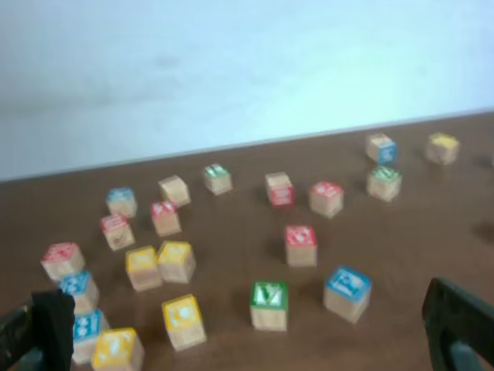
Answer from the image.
### distance left right from fingers to the wooden cube near (183, 324), in inches? Format: JSON Count right as positive.
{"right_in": -1.9}

### Robot self-check: advance 3.2 inches in gripper direction; still short of the green-faced cube near (269, 293)? Format: JSON
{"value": true}

### left/right distance from the fingertips to the green-faced cube near (269, 293)
Measure in inches. Format: JSON Positive means right.
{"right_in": 1.1}

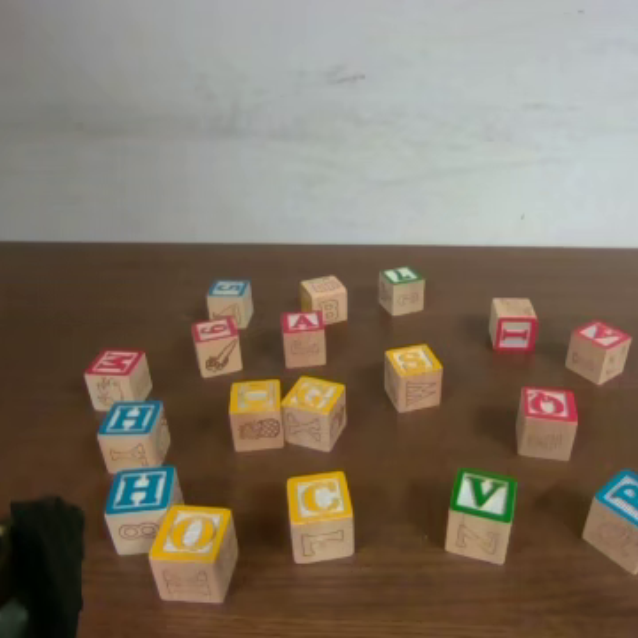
### distance left right from fingers to the wooden cube near (635, 507), in inches? Format: JSON Use signs: + is right.
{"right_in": 5.1}

### Robot self-check: advance 3 inches in gripper direction; still short of the blue-faced cube near (146, 488)? Format: JSON
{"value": true}

### left/right distance from the fingertips to the blue-faced cube near (146, 488)
Measure in inches. Format: JSON Use signs: + is right.
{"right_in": -4.3}

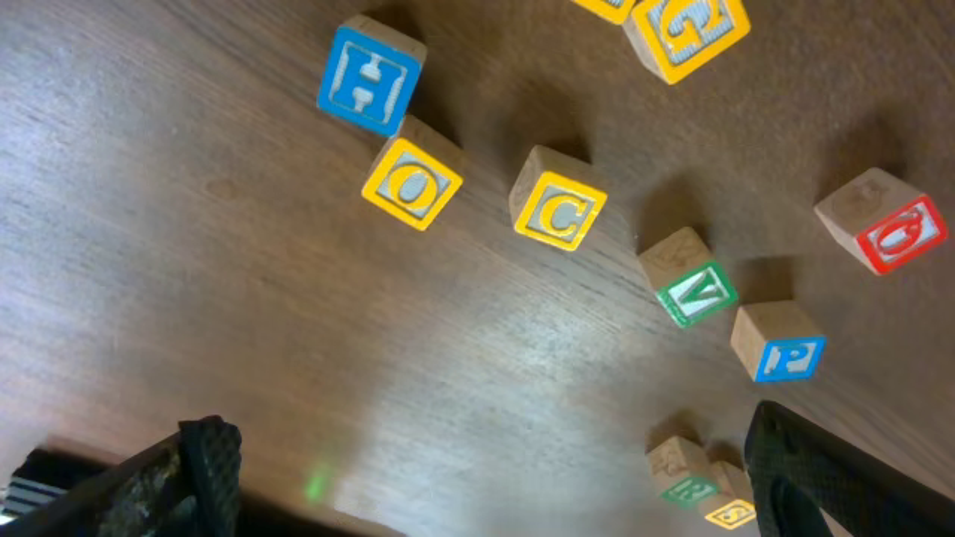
### distance left right from fingers to the wooden cube near (881, 217), in inches? Format: JSON Count right as positive.
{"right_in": 6.8}

### Robot self-check: advance 3.1 inches in gripper direction; still short of the wooden cube near (881, 217)? Format: JSON
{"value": true}

